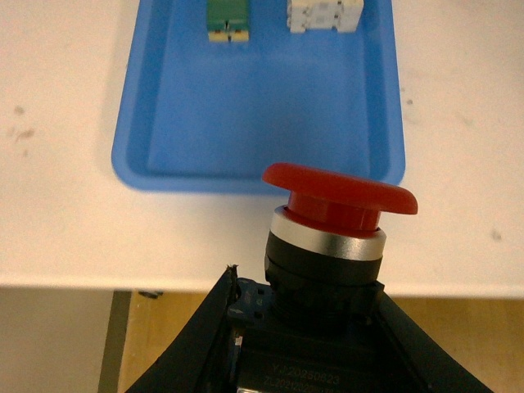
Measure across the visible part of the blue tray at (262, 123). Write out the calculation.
Actual size ≈ 26.0 cm
Opposite edges: (122, 97), (399, 97)
Apparent size = 399 - 122 = 277 px
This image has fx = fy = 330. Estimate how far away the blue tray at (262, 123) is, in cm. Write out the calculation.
Depth = focal length * actual size / apparent size = 330 * 26.0 / 277 = 31.0 cm
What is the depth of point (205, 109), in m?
0.338
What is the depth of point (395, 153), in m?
0.287
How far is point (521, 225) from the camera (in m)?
0.305
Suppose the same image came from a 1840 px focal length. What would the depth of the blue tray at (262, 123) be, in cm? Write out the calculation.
Depth = focal length * actual size / apparent size = 1840 * 26.0 / 277 = 172.7 cm
